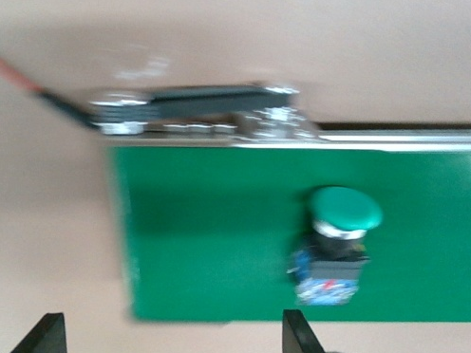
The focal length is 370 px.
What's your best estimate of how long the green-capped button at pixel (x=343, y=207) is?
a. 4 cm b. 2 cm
a.
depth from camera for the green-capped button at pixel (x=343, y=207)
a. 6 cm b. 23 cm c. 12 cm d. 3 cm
b.
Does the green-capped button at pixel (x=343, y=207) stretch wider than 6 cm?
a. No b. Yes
a.
